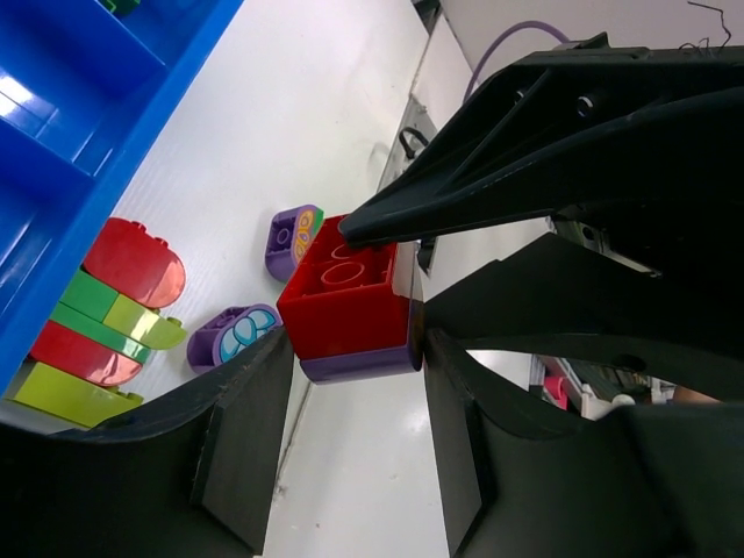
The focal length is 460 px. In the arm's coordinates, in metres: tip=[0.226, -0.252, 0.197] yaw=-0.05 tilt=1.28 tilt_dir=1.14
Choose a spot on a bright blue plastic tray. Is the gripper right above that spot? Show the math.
Bright blue plastic tray: pixel (94, 81)
Going straight down, the gripper lands at: (130, 357)
Gap right in the picture ≈ -0.034 m
Gap up in the picture ≈ 0.161 m
Picture right, in the arm's axes = (cos(yaw), sin(yaw)) = (cos(-0.05), sin(-0.05)) = (0.999, -0.050)
Picture up, in the arm's axes = (-sin(yaw), cos(yaw)) = (0.050, 0.999)
Move = gap right * picture right + gap up * picture up = -0.034 * (0.999, -0.050) + 0.161 * (0.050, 0.999) = (-0.026, 0.163) m
Target = tip + move = (0.226, -0.252) + (-0.026, 0.163) = (0.200, -0.089) m
Length of the move = sqrt((-0.026)^2 + 0.163^2) = 0.165 m
Lined up (within 0.02 m)? 0.165 >= 0.02, so no
